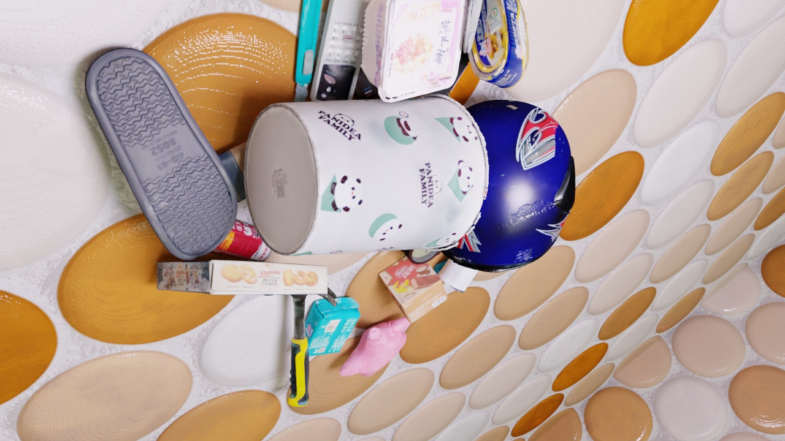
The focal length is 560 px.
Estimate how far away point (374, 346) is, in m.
1.20
